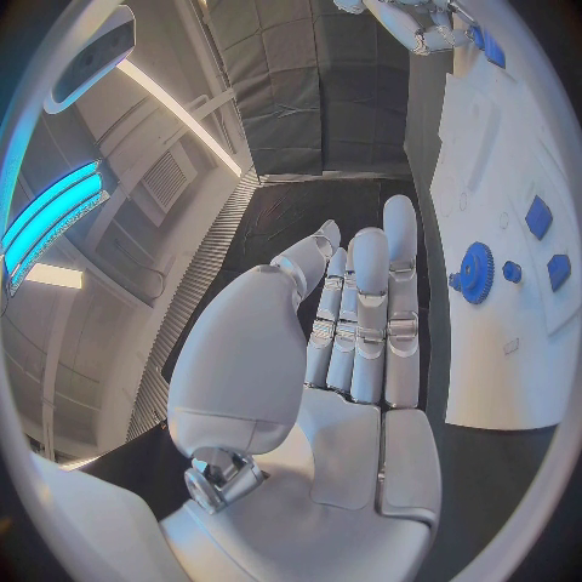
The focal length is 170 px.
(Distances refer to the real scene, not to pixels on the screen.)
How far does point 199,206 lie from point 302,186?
4.250 ft

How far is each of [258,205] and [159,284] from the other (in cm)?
115.7

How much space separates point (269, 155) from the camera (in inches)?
47.86

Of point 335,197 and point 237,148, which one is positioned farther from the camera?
point 237,148

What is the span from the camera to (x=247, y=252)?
1.111 m

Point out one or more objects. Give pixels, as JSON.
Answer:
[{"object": "gear", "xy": [475, 273]}]

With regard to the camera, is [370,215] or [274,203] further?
[274,203]

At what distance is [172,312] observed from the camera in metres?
1.172

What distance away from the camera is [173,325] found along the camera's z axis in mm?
1110

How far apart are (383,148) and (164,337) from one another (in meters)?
2.036

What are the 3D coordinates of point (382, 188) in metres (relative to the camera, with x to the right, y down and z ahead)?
(0.618, -0.583, 0.972)

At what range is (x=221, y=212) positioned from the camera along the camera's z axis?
1505 mm

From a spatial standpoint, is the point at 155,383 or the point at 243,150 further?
the point at 243,150

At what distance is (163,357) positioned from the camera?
1.040m

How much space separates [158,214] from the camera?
1.420 meters

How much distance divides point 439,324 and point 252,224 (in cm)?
125.1

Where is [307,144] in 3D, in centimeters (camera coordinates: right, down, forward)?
(10.1, -89.3, 105.9)

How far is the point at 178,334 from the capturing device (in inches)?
41.46
